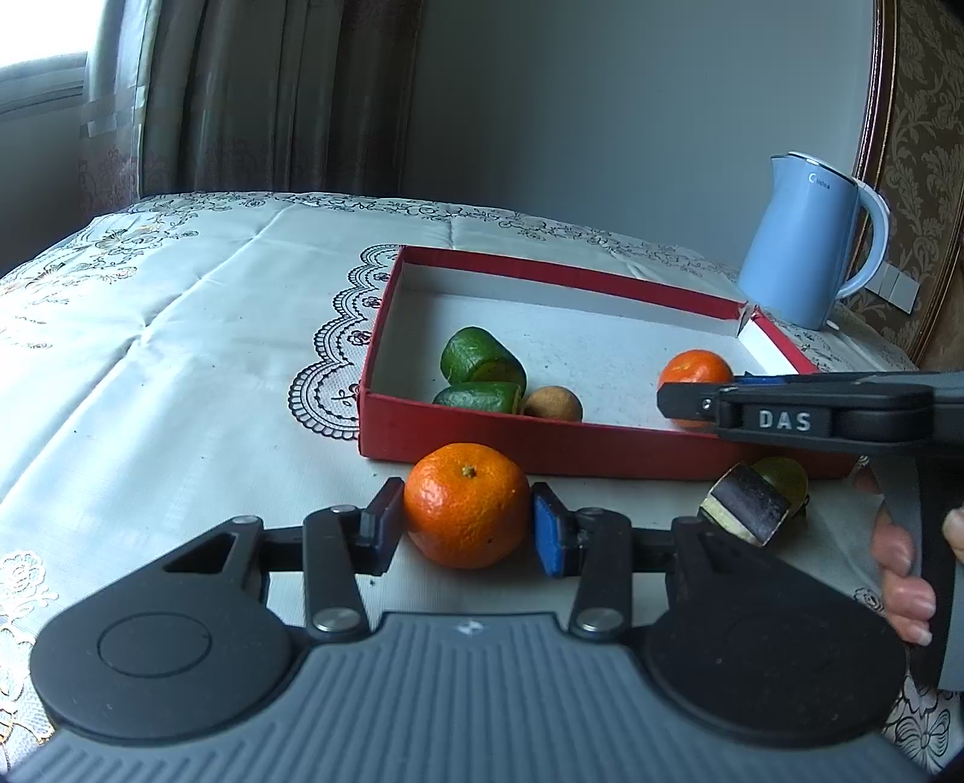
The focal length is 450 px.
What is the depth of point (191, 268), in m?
0.319
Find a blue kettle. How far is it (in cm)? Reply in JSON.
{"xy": [794, 267], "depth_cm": 46.9}
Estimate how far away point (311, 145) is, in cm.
84.8
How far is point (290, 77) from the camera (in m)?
0.697
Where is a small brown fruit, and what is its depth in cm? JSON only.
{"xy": [550, 400], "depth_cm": 20.1}
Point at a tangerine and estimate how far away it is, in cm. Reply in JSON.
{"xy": [467, 496], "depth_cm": 13.1}
